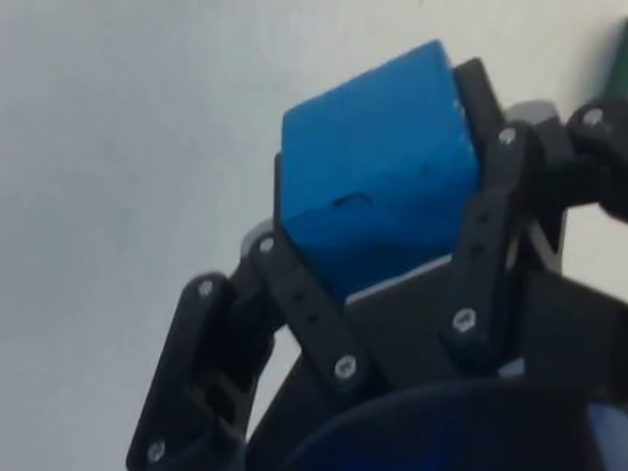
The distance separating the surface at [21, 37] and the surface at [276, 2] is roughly 5 inches.
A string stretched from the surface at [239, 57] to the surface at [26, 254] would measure 7 inches.
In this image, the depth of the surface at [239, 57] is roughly 17 inches.
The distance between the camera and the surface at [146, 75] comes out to 17 inches.
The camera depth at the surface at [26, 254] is 19 inches.
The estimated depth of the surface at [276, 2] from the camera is 16 inches.
